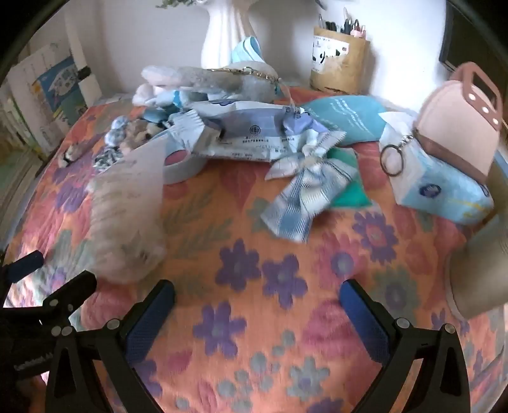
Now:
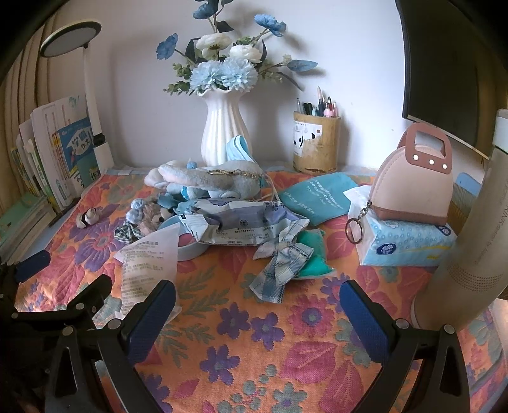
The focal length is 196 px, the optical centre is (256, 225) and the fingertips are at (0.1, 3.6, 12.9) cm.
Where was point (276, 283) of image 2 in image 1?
[302, 213]
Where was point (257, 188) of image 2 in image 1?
[272, 95]
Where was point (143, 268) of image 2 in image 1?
[114, 198]
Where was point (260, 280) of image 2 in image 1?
[276, 207]
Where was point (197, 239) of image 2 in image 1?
[190, 150]
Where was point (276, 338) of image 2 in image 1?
[296, 292]
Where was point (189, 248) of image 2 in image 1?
[180, 167]
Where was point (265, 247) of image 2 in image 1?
[283, 163]
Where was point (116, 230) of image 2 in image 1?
[95, 159]
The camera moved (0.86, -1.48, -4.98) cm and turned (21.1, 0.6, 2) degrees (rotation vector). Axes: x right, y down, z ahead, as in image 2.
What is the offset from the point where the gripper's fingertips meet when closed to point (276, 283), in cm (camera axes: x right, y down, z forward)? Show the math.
Match in image 1: (302, 213)
Lens distortion: small
With the camera's turn undone = (302, 213) rotated by (-21.1, -0.6, -2) degrees = (303, 285)
Disparity in x = 303 − 276 = 27 px
Pixels from centre = 303 − 256 = 47 px
Depth = (focal length × move right − pixels from centre × move ahead) / disparity = (196 × 0.86 − 47 × (-4.98)) / 27 = (168.56 − (-234.06)) / 27 = 402.62 / 27 = 14.9 cm
Right of the camera ≈ 1.6 cm
Down from the camera ≈ 4.6 cm
From the fingertips = (right, down, depth) − fingertips = (1.6, 4.6, 14.9) − (0.1, 3.6, 12.9) = (1.5, 1.0, 2.0) cm
Between the fingers? no
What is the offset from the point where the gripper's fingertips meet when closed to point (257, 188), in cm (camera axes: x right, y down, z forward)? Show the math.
Match in image 1: (272, 95)
Lens distortion: too large to triangulate
Depth by eye ≈ 23.4 cm
Right of the camera = (x − centre x) × depth / focal length = (257 − 256) × 23.4 / 196 = 0.1 cm
Down from the camera = (y − centre y) × depth / focal length = (188 − 225) × 23.4 / 196 = -4.4 cm
From the fingertips = (right, down, depth) − fingertips = (0.1, -4.4, 23.4) − (0.1, 3.6, 12.9) = (0.0, -8.0, 10.5) cm
Between the fingers? no
